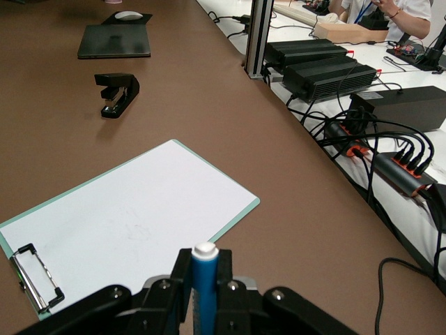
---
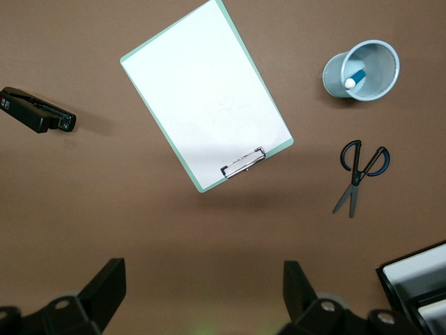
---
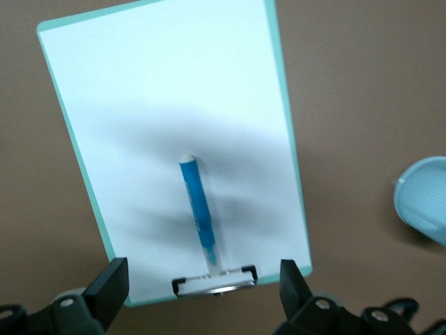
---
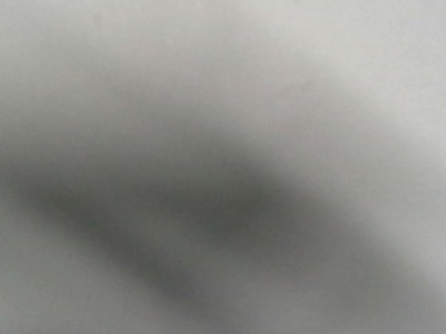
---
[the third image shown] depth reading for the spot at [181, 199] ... 285 millimetres.
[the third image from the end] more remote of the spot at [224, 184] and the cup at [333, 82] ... The spot at [224, 184].
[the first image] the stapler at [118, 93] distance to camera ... 587 millimetres.
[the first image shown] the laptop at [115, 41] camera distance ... 893 millimetres.
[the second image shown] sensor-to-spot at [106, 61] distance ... 519 millimetres.
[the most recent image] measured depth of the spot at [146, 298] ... 152 millimetres.
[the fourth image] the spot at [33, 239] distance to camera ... 149 millimetres.
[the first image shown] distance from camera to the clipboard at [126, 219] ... 385 millimetres.
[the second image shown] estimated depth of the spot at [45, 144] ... 561 millimetres.
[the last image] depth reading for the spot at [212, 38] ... 145 millimetres.
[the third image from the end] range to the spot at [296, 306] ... 122 millimetres.
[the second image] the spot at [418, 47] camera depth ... 493 millimetres.
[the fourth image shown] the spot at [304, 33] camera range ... 145 millimetres.
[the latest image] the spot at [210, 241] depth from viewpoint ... 151 millimetres.
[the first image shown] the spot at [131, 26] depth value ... 1016 millimetres.
